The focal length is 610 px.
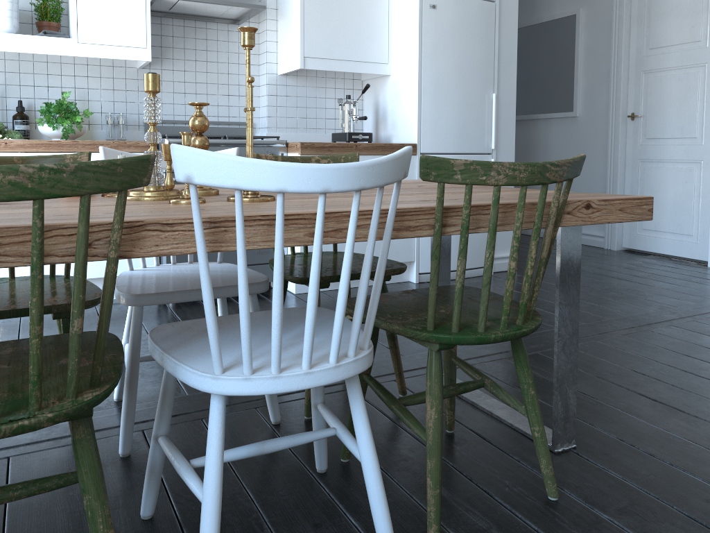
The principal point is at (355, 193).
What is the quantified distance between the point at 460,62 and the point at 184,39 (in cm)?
177

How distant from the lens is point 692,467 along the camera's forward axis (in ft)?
5.31

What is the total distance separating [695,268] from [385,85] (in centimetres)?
258

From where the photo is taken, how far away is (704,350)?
2.57m

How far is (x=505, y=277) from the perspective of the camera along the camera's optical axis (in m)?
4.03

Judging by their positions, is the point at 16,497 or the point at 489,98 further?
the point at 489,98

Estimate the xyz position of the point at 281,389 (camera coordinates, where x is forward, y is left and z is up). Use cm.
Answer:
(107, 13, -34)

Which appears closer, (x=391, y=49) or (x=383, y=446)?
(x=383, y=446)

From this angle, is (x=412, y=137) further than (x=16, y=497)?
Yes

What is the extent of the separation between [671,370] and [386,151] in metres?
1.93

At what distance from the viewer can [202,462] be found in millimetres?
1237

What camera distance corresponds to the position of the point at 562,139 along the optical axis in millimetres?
5683

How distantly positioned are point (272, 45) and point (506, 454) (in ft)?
10.0

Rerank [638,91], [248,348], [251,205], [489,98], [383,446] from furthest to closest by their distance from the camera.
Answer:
[638,91] → [489,98] → [383,446] → [251,205] → [248,348]

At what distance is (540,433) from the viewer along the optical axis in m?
1.46

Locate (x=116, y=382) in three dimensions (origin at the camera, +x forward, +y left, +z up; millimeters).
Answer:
(1039, 405, -322)

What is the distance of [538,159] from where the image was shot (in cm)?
596

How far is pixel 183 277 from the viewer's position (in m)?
1.88

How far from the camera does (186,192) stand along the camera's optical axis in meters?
1.37

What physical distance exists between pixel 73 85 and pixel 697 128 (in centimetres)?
436

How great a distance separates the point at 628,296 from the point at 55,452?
3032mm

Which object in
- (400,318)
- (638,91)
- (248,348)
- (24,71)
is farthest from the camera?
(638,91)

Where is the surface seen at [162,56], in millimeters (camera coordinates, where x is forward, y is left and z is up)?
(3855, 1215, 865)
